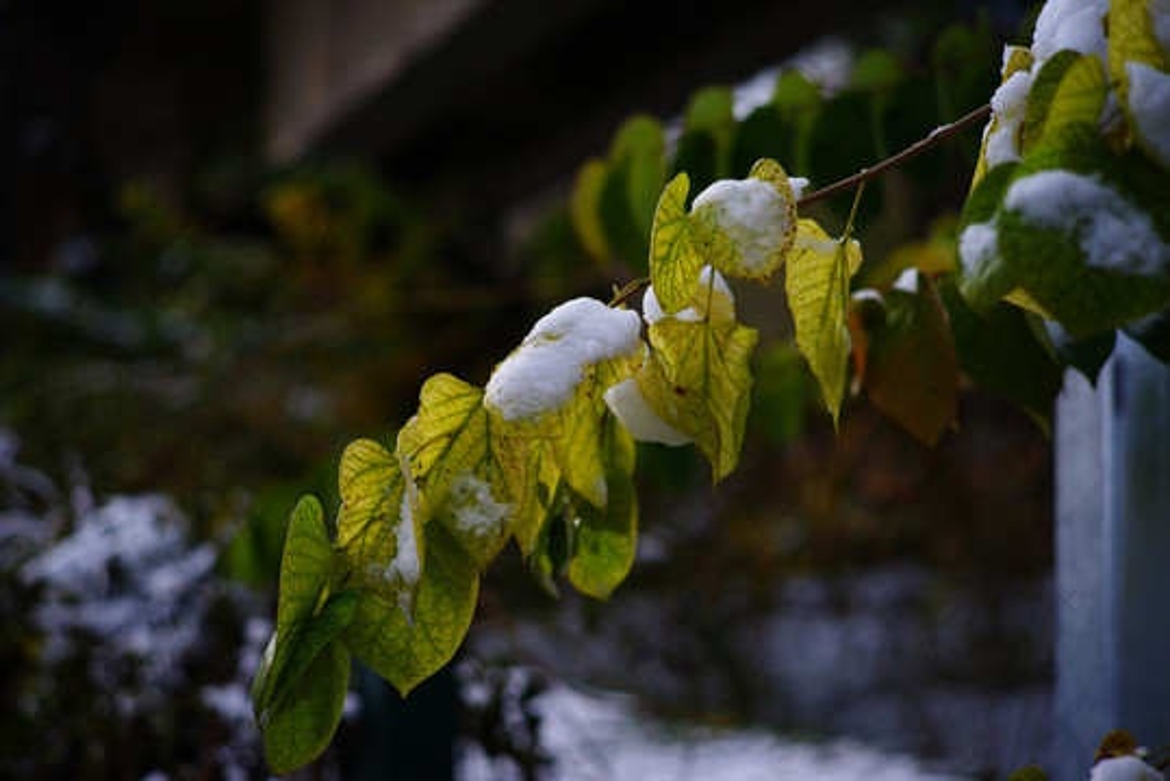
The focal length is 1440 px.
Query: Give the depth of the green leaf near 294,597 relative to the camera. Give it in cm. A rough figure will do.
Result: 45
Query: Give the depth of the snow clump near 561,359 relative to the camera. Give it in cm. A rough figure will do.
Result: 46
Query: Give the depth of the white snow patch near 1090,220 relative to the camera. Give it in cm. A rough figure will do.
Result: 39
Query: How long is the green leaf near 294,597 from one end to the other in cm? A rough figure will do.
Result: 7
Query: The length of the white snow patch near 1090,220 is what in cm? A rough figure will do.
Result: 5
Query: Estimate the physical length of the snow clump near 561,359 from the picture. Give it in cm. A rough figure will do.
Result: 5
